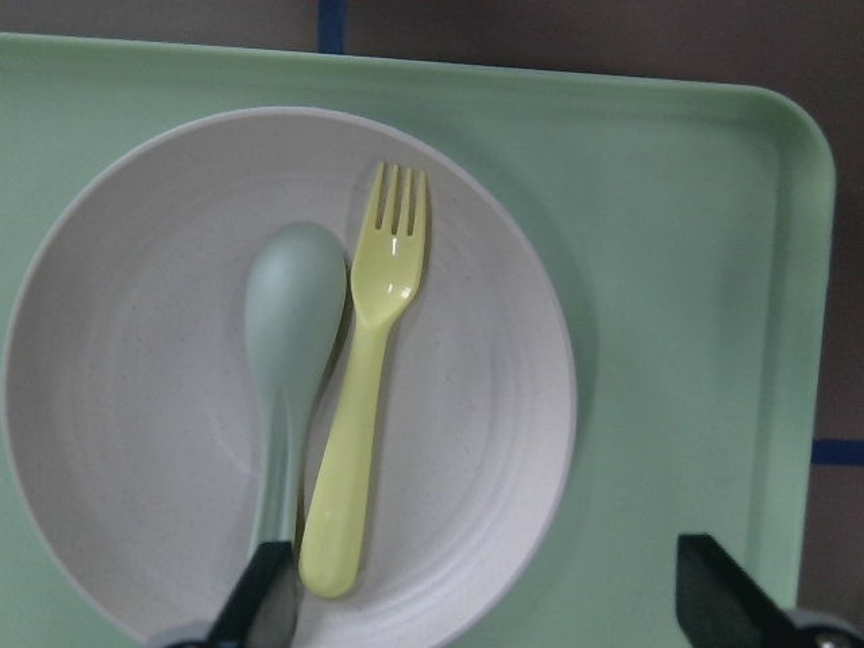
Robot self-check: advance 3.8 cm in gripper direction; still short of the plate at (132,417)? yes
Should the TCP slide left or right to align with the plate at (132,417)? left
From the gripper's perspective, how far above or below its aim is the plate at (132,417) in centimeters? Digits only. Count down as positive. -1.4
